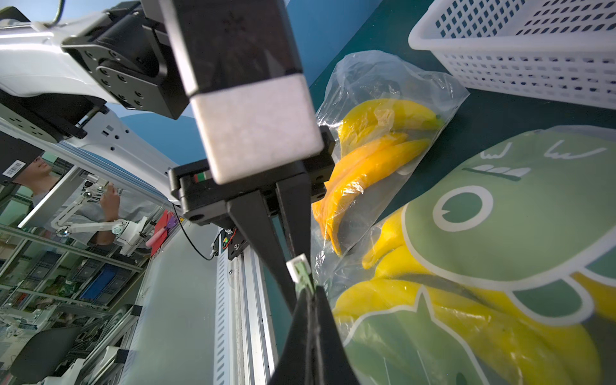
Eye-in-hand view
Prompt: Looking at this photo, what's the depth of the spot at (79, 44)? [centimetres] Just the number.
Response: 17.0

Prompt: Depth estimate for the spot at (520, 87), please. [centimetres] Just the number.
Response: 24.7

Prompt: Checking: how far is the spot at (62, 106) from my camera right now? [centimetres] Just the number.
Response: 29.6

